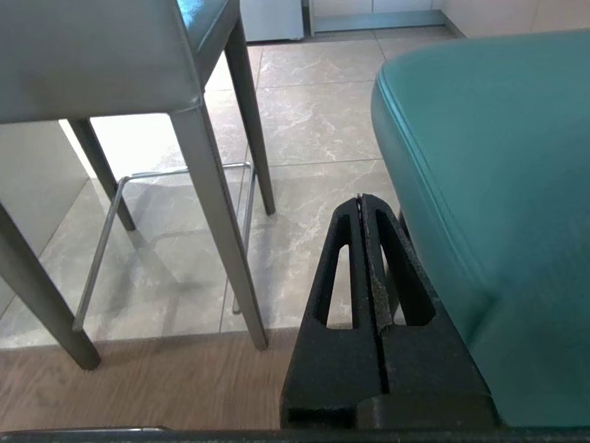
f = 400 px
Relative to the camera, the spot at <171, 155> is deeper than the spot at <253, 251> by 37 centimetres.
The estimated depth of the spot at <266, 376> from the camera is 78 centimetres.
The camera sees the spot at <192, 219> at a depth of 114 centimetres.
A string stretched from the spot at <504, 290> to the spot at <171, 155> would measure 136 centimetres.
